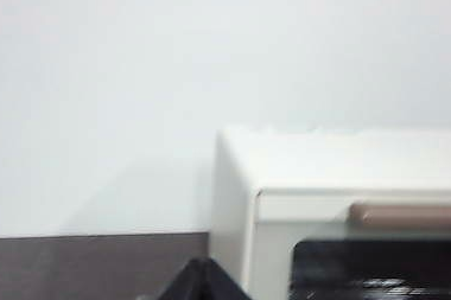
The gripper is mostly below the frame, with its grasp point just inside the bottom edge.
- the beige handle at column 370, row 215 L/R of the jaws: right
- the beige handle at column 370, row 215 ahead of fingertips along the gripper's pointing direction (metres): 0.257
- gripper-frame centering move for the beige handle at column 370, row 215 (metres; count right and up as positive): (0.125, -0.102)
